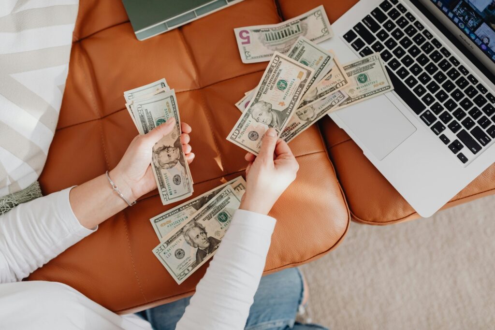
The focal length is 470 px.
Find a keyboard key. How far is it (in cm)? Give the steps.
Position in the image: (406, 93)
Edge pixels: (386, 67), (421, 111)
Size in the image = sqrt((421 - 386)^2 + (111 - 67)^2) = 56 px
True size: about 8.7 cm
Depth = focal length * true size / size in the image = 470 * 8.7 / 56 = 73.0 cm
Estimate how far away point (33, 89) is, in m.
0.719
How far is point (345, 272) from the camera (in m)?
1.004
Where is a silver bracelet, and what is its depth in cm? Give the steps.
Position in the image: (118, 190)
Edge pixels: (105, 172), (131, 206)
Size in the image = sqrt((131 - 105)^2 + (206 - 172)^2) = 43 px
True size: about 6.4 cm
Depth = focal length * true size / size in the image = 470 * 6.4 / 43 = 70.0 cm
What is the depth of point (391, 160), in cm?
71.7
